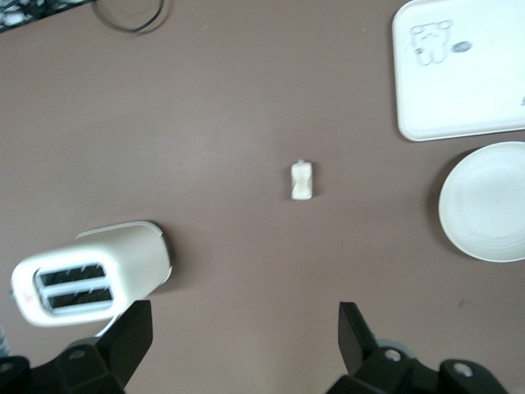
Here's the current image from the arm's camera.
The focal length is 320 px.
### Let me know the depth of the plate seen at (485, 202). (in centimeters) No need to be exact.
Roughly 54 centimeters

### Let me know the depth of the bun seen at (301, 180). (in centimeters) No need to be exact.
Roughly 55 centimeters

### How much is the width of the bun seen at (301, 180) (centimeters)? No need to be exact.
Roughly 4 centimeters

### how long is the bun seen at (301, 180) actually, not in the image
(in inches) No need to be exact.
Roughly 3 inches

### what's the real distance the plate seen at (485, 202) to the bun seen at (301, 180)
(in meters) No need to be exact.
Roughly 0.32 meters

